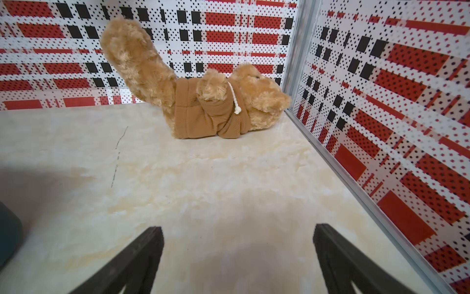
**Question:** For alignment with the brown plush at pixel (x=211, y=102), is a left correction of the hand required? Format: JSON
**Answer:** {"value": true}

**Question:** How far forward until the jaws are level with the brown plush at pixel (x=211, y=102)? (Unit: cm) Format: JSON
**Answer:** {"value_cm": 18}

